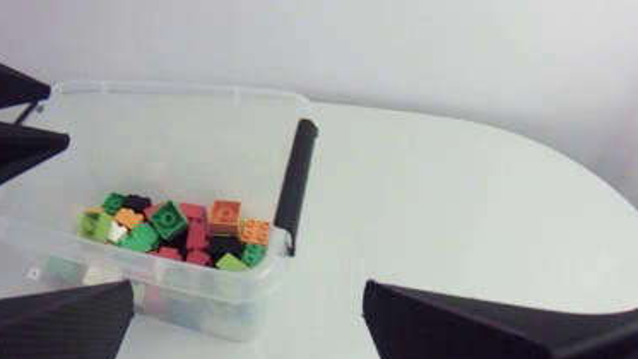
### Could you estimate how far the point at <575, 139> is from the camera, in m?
Estimated at 0.650 m.

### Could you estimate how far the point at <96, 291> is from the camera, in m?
Estimated at 0.074 m.

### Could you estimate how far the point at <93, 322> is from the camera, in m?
Estimated at 0.071 m.

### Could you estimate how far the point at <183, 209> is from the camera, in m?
Estimated at 0.416 m.

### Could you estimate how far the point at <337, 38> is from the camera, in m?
Estimated at 0.561 m.

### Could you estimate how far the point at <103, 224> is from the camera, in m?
Estimated at 0.379 m.

